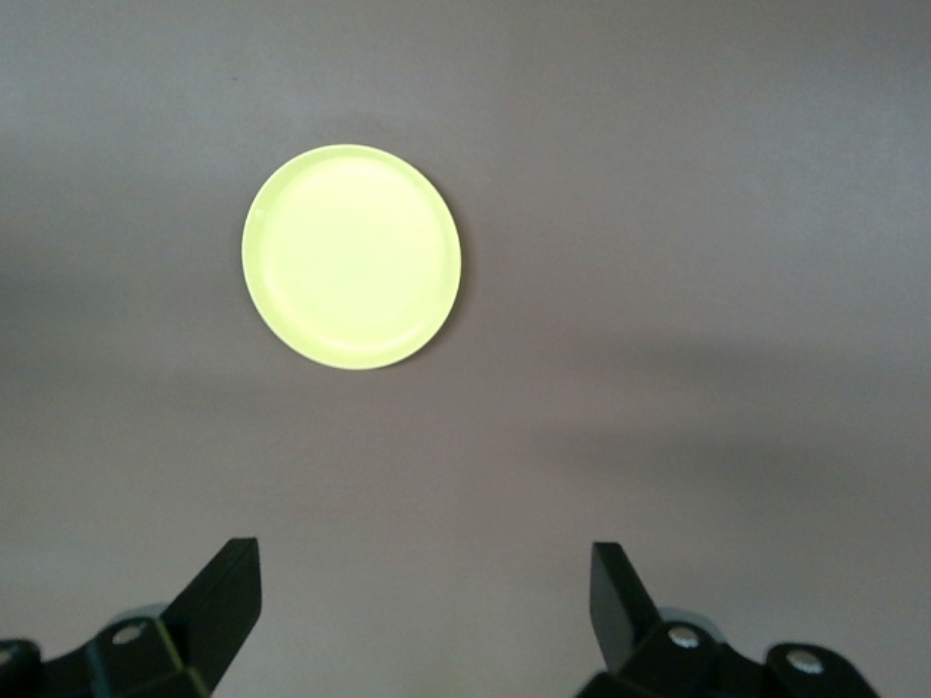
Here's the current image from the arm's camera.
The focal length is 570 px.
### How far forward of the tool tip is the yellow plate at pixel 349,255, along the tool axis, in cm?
33.1cm along the approach axis.

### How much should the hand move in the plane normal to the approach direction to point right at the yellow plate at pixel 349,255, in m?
Go 0.088m to the left and 0.104m up.

